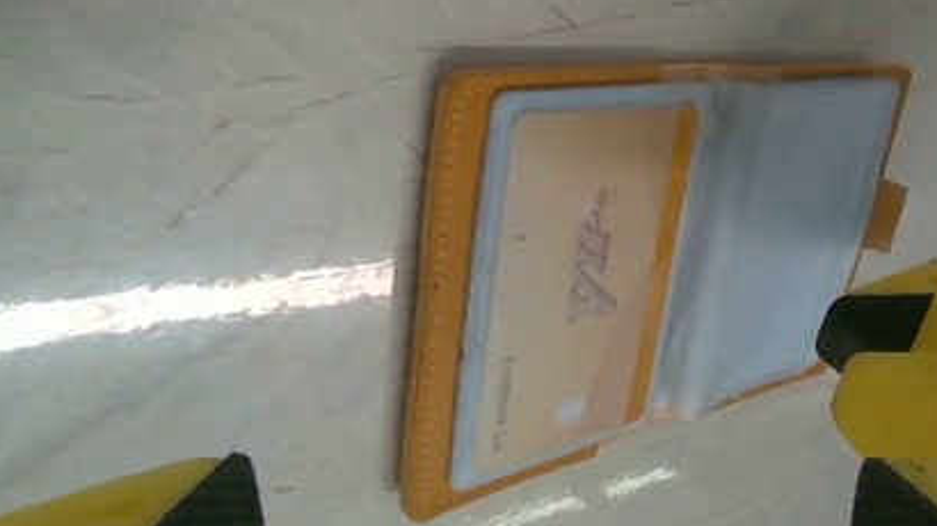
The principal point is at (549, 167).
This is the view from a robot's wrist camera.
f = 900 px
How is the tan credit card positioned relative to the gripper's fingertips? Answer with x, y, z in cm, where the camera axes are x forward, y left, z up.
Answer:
[10.7, -0.9, 3.3]
